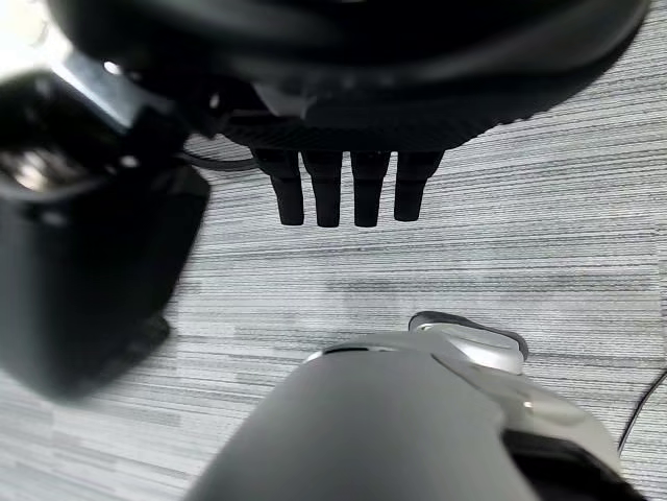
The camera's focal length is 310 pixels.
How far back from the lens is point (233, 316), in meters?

1.081

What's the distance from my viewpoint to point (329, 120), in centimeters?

5.6

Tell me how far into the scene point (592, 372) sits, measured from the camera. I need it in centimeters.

58.5

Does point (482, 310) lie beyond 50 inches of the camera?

no

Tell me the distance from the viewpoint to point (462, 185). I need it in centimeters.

73.4

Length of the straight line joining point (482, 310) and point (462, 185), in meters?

0.289

